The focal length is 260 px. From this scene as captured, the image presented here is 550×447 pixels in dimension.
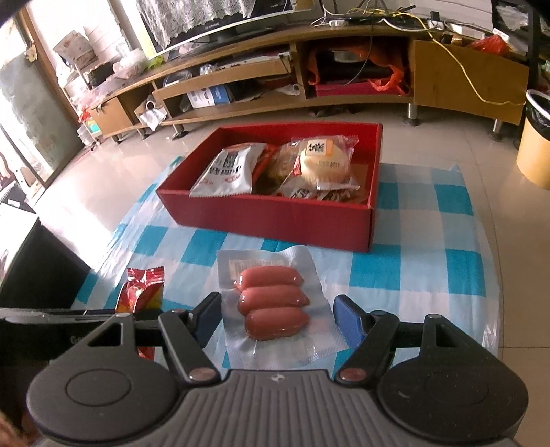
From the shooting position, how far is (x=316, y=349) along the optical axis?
4.77 inches

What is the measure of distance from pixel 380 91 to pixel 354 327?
0.905m

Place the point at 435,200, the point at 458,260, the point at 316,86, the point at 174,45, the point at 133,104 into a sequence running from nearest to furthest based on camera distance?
1. the point at 458,260
2. the point at 435,200
3. the point at 316,86
4. the point at 174,45
5. the point at 133,104

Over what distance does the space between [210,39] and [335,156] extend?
1257 mm

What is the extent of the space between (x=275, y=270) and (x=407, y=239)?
0.198 meters

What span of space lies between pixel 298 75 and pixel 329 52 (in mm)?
155

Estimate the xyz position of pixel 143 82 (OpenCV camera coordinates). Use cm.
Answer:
(-63.4, -74.3, 93.1)

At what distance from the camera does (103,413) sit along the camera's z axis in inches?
1.38

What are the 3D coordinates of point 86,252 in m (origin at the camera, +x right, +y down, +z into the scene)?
(-0.838, 0.059, 0.900)

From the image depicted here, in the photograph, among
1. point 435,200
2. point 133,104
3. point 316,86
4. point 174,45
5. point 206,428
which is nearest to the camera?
point 206,428

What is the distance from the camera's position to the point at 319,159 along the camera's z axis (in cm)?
26.9

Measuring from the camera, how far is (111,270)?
358mm

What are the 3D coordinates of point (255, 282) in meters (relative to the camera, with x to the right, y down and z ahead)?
(-0.012, 0.024, 0.143)

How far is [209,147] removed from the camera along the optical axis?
41.0cm

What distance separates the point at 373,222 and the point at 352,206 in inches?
1.24

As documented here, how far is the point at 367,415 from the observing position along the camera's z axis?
4.1 cm

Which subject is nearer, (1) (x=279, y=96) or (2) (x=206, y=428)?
(2) (x=206, y=428)

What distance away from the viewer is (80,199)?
1260 millimetres

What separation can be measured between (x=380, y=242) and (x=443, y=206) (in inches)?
4.36

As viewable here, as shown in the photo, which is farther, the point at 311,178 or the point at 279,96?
the point at 279,96

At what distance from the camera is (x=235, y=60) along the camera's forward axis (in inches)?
31.79

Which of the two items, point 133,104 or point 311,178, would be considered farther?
point 133,104

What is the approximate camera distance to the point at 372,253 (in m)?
0.274
